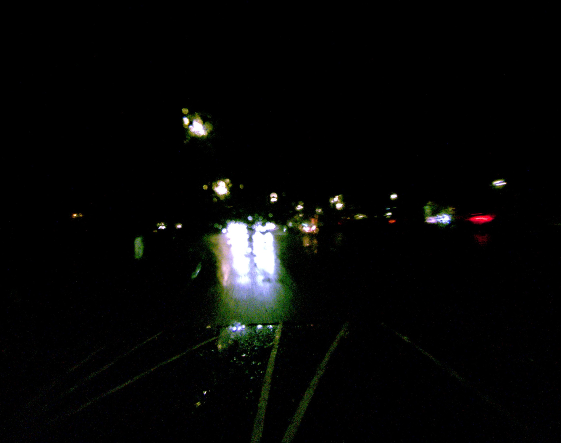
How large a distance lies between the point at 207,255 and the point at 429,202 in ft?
34.7

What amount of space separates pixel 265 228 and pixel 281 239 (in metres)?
14.3

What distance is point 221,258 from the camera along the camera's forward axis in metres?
9.75

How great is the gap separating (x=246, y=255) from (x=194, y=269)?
355cm

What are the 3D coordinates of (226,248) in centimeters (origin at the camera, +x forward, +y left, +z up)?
(1395, 388, -174)

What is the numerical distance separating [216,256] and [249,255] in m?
1.83

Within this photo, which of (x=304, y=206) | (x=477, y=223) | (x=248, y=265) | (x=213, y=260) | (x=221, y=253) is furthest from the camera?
(x=304, y=206)

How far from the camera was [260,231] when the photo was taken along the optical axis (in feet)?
105

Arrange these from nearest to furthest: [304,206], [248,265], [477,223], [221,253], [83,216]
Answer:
1. [248,265]
2. [221,253]
3. [477,223]
4. [304,206]
5. [83,216]

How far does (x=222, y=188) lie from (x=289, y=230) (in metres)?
29.2

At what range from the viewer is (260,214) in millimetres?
66777

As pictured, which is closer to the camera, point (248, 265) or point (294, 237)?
point (248, 265)

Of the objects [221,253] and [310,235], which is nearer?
[221,253]

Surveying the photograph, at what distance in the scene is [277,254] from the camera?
1020 cm

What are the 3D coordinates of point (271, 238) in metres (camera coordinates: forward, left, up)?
(19.68, 1.06, -1.45)

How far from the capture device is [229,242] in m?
18.2

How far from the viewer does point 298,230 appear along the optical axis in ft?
68.4

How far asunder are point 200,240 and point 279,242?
461 inches

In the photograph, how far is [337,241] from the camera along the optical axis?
46.2 ft

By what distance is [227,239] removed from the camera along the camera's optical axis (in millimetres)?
20930

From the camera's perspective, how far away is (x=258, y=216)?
222ft

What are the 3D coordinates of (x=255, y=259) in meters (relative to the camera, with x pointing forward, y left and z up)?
(9.37, 1.23, -1.69)
